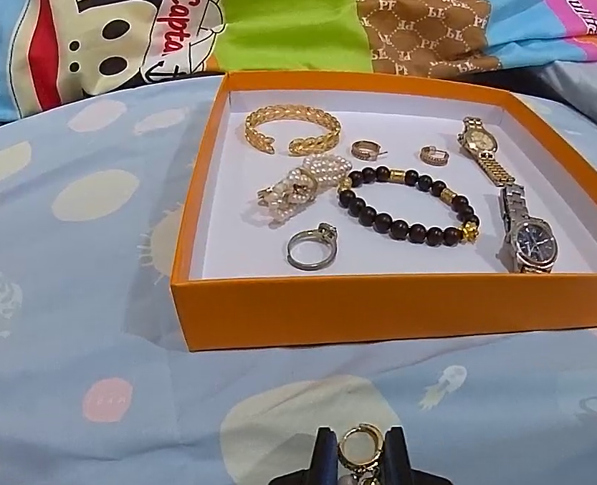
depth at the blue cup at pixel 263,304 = Not visible.
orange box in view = Yes.
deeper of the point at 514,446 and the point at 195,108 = The point at 195,108.
